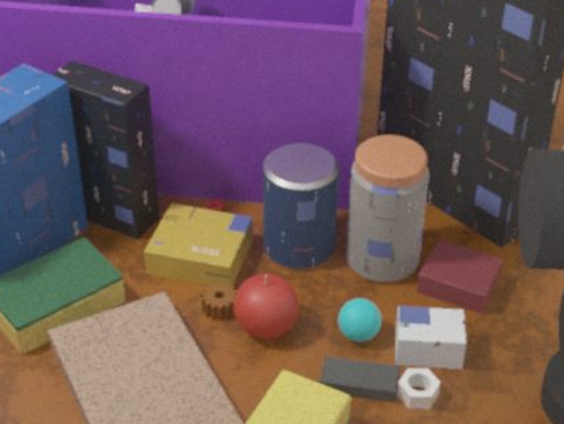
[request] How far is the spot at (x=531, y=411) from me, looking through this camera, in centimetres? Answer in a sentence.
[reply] The scene depth at the spot at (x=531, y=411) is 91.8cm.
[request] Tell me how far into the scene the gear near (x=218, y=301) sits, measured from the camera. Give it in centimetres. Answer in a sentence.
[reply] Along the camera's viewing axis, the gear near (x=218, y=301) is 99.7cm out.
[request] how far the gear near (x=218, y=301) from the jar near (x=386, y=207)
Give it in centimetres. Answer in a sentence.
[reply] distance from the gear near (x=218, y=301) to the jar near (x=386, y=207) is roughly 18.3cm
